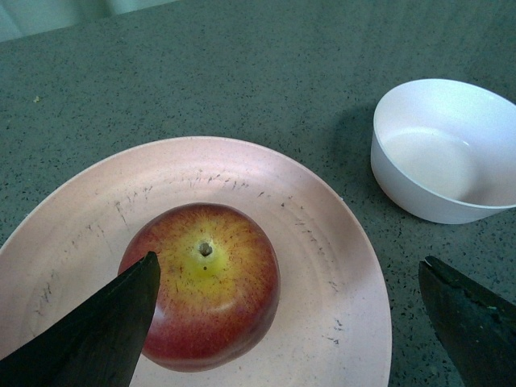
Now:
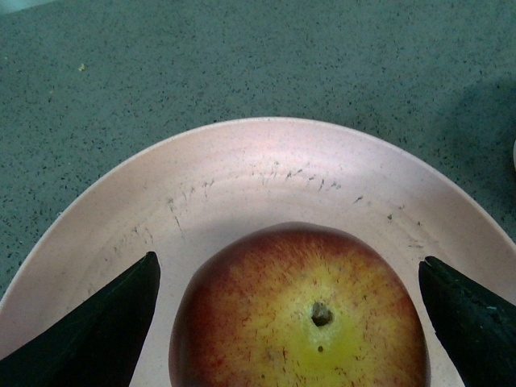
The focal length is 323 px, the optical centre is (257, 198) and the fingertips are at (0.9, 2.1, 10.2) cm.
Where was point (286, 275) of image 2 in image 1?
[184, 227]
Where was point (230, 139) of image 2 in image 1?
[163, 153]
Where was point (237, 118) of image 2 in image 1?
[169, 137]
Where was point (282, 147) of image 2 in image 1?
[204, 159]
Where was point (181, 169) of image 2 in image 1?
[126, 178]
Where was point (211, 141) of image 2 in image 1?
[148, 156]
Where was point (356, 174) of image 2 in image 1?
[258, 176]
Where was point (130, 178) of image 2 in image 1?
[83, 187]
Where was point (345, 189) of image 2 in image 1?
[251, 187]
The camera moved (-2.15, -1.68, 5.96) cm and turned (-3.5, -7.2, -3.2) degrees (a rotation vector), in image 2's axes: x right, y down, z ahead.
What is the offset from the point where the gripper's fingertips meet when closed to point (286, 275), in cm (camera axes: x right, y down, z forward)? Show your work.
In image 1: (184, 227)
Lens distortion: small
Without the rotation = (184, 227) rotated by (3.5, 7.2, 3.2) degrees = (225, 204)
Parallax in y = 204 - 275 = -71 px
Pixels from centre = 204 - 198 = 6 px
Depth = (focal length * move down - pixels from centre * move ahead) / parallax = (323 * (-1.68) - 6 * 5.96) / (-71) = (-542.64 - 35.76) / (-71) = -578.4 / (-71) = 8.1 cm
Right of the camera = (x - centre x) * depth / focal length = (286 - 257) * 8.1 / 323 = 0.7 cm
Down from the camera = (y - centre y) * depth / focal length = (275 - 198) * 8.1 / 323 = 1.9 cm
From the fingertips = (right, down, depth) - fingertips = (0.7, 1.9, 8.1) - (0.9, 2.1, 10.2) = (-0.2, -0.2, -2.1) cm
Between the fingers? maybe
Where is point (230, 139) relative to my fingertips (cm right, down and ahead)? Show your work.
In image 1: (163, 153)
Lens distortion: small
Without the rotation = (163, 153) rotated by (3.5, 7.2, 3.2) degrees = (208, 130)
Parallax in x = 208 - 230 = -22 px
Pixels from centre = 208 - 257 = -49 px
Depth = (focal length * move right - pixels from centre * move ahead) / parallax = (323 * (-2.15) - (-49) * 5.96) / (-22) = (-694.45 - (-292.04)) / (-22) = -402.41 / (-22) = 18.3 cm
Right of the camera = (x - centre x) * depth / focal length = (230 - 257) * 18.3 / 323 = -1.5 cm
Down from the camera = (y - centre y) * depth / focal length = (139 - 198) * 18.3 / 323 = -3.3 cm
From the fingertips = (right, down, depth) - fingertips = (-1.5, -3.3, 18.3) - (0.9, 2.1, 10.2) = (-2.4, -5.4, 8.1) cm
Between the fingers? no
